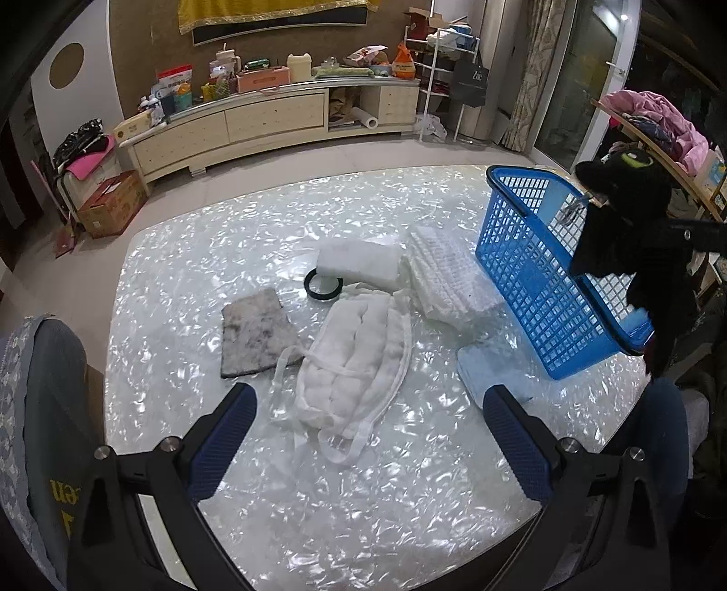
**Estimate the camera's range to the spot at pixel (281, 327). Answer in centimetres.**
Estimated at 28 centimetres.

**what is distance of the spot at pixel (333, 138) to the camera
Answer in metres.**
The camera is 1.45 metres from the spot at pixel (333, 138).

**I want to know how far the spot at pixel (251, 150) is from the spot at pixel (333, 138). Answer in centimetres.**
49 centimetres

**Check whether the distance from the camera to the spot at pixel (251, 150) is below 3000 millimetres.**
Yes

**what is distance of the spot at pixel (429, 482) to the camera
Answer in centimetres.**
Maybe 21 centimetres.

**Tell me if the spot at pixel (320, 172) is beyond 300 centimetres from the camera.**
No

